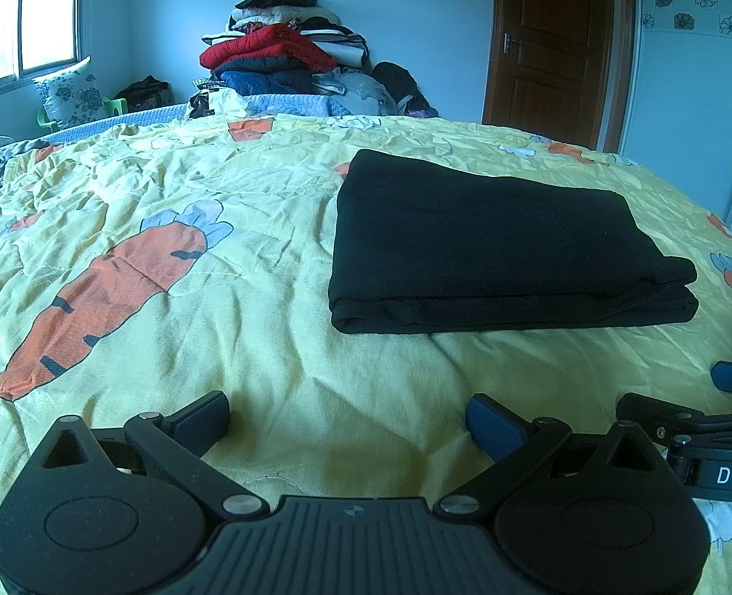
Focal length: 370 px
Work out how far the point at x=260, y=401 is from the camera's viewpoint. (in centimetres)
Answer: 14.7 centimetres
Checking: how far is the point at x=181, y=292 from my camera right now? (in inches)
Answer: 8.1 inches
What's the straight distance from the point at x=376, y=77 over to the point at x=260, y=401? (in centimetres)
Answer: 232.6 centimetres
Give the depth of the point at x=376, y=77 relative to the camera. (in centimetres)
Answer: 200.3 centimetres
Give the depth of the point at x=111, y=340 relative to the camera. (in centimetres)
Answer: 16.7 centimetres
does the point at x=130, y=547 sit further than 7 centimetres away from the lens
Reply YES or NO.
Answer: NO
